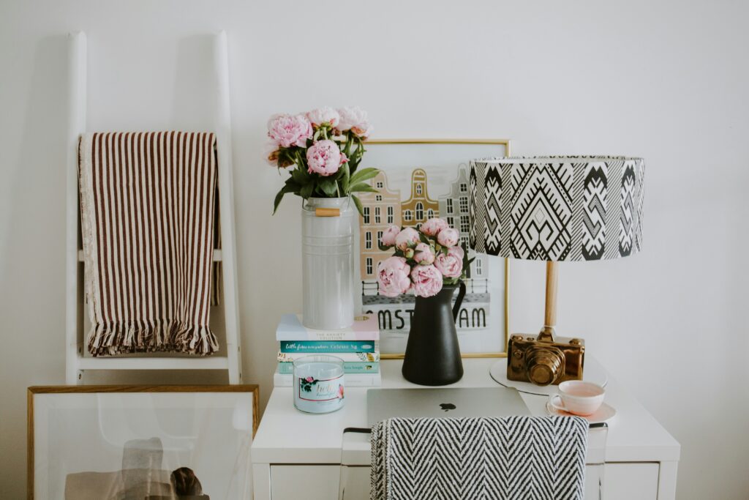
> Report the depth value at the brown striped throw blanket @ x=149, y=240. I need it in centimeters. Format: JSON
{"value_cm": 210}
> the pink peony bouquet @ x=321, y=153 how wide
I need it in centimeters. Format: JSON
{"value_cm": 22}
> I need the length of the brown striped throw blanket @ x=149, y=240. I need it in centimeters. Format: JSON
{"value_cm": 46}
